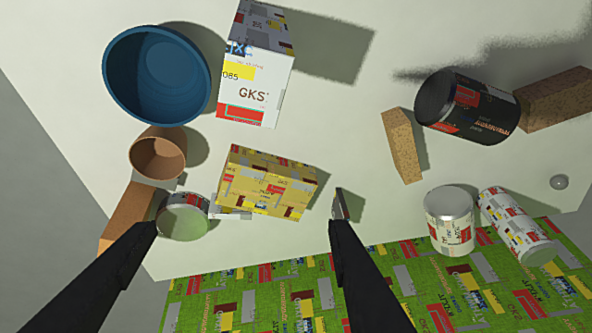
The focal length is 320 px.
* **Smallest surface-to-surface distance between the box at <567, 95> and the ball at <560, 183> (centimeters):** 14.4
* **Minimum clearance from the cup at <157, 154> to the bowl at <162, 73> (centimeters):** 1.9
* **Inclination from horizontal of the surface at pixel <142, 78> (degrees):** 49
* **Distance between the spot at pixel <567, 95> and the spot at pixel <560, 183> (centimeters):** 19.3
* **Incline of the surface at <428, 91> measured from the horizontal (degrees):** 90
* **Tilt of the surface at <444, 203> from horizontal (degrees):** 90
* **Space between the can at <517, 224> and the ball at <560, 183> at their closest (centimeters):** 7.2
